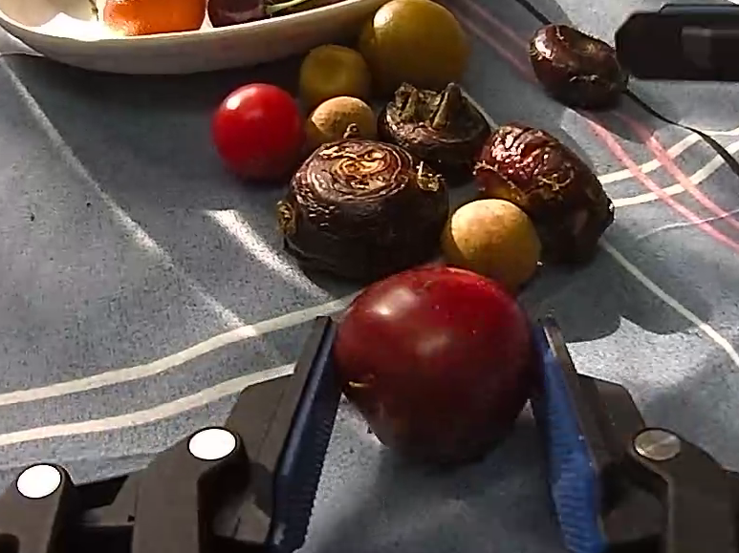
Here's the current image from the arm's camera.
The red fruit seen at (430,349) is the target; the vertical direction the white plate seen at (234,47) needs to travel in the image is down.
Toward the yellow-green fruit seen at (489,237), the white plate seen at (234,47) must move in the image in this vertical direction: down.
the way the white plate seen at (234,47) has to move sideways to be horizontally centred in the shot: right.
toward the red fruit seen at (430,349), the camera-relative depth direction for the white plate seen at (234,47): closer
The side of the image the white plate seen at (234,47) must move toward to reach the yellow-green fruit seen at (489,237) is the right.
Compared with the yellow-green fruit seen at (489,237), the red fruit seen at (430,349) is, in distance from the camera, closer.
